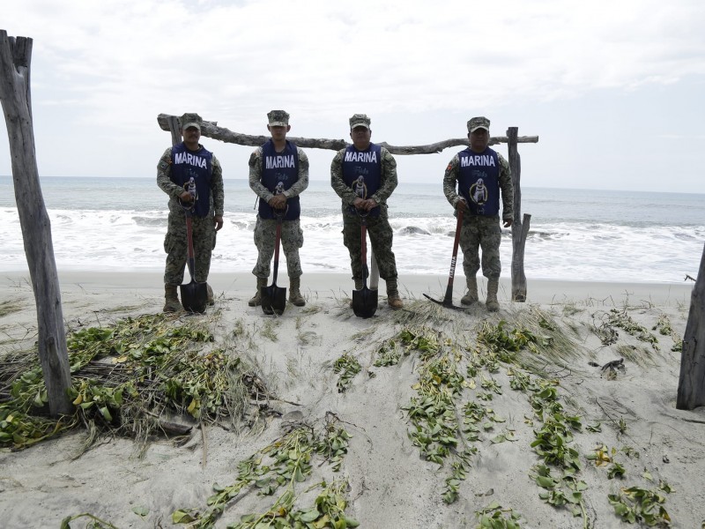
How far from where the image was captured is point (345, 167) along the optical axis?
5.21m

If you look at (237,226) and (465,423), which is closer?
(465,423)

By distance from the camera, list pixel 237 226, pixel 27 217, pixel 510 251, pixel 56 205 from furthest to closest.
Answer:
pixel 56 205 > pixel 237 226 > pixel 510 251 > pixel 27 217

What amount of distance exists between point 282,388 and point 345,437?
834 millimetres

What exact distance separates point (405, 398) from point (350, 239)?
217 cm

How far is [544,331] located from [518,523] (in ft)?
8.17

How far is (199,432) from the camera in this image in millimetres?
3363

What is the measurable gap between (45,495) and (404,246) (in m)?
11.5

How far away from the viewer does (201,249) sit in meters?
5.25

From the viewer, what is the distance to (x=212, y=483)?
112 inches

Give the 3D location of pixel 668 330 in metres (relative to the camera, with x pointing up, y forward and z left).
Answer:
(-0.64, 5.04, -3.07)

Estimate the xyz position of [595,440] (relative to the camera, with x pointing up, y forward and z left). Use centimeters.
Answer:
(-108, 320, -150)

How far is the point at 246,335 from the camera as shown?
459 centimetres

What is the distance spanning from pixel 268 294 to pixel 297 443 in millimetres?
2288

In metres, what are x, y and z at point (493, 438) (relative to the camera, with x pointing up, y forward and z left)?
(-1.06, 3.16, -0.86)

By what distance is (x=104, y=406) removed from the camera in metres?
3.35

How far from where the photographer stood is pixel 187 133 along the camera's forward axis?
5.03 meters

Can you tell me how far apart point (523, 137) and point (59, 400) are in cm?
586

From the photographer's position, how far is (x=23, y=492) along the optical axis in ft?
8.72

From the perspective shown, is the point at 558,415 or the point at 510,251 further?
the point at 510,251

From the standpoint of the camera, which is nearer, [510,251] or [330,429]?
[330,429]

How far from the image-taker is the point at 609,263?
11906 millimetres

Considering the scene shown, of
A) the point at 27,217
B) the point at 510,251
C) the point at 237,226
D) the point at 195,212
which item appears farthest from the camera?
the point at 237,226
